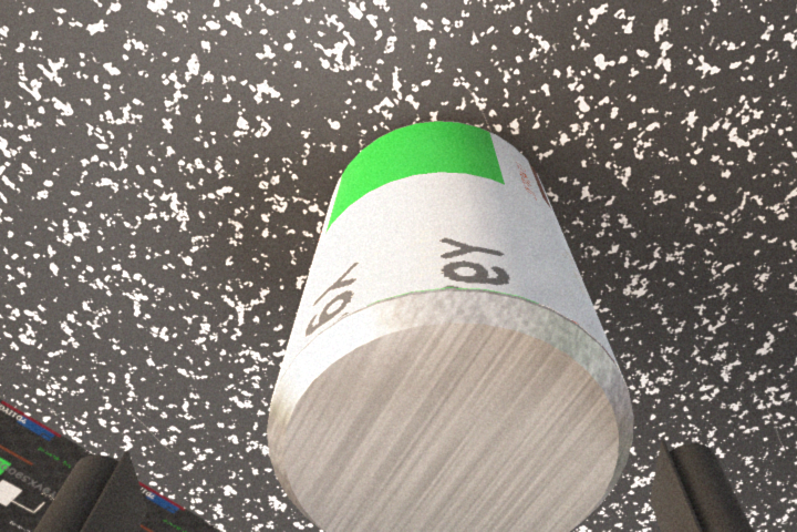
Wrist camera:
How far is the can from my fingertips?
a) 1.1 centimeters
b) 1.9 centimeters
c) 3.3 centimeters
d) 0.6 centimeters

c)

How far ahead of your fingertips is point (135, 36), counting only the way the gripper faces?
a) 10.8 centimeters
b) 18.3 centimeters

a)

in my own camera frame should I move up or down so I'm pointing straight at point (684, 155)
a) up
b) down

a)

